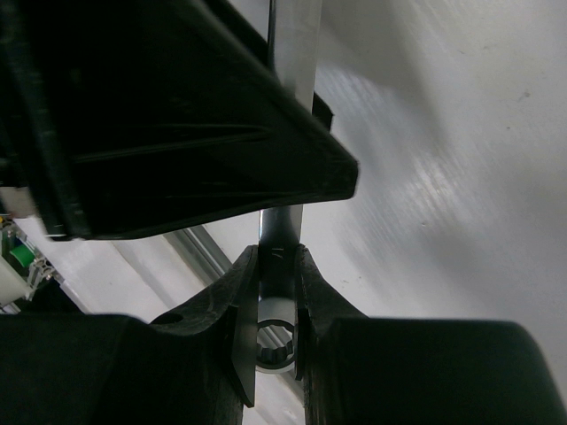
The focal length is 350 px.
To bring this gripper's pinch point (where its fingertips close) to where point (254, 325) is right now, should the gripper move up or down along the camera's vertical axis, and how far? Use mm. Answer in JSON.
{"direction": "down", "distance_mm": 18}

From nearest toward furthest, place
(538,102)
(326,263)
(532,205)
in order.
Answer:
1. (538,102)
2. (532,205)
3. (326,263)

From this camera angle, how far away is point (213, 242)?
0.323 m

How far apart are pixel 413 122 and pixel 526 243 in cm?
8.0

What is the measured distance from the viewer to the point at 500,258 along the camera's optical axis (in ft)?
0.585

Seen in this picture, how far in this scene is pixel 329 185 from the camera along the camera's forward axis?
0.113 metres

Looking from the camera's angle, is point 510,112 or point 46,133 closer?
point 46,133

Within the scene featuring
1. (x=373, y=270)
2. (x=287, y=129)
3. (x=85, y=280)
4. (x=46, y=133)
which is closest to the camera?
(x=46, y=133)

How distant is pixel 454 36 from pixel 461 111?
0.031 meters

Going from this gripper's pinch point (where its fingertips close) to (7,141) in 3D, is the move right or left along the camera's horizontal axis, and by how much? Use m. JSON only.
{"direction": "left", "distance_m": 0.059}

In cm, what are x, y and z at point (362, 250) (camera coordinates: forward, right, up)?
(22.7, 4.7, -2.6)

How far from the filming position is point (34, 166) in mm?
81

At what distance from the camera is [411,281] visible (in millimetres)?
219

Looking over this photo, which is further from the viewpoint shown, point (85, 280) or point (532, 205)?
point (85, 280)

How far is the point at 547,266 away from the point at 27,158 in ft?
0.687

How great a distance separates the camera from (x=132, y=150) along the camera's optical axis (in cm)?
9.1

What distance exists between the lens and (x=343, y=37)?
16.2 centimetres

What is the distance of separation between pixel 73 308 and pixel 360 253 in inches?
34.10

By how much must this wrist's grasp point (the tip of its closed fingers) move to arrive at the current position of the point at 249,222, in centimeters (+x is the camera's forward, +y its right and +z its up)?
(12.8, -2.8, 0.9)

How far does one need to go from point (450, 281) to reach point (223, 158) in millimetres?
162

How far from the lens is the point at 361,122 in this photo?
18.0 centimetres

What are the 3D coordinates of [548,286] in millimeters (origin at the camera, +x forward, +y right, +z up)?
(172, 129, -38)

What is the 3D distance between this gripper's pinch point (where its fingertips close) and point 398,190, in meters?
0.082

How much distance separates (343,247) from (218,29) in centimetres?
17.5

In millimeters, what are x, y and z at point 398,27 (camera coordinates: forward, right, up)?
(148, 46, 78)

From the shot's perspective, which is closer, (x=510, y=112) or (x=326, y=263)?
(x=510, y=112)

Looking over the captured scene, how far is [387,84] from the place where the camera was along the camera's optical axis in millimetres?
163
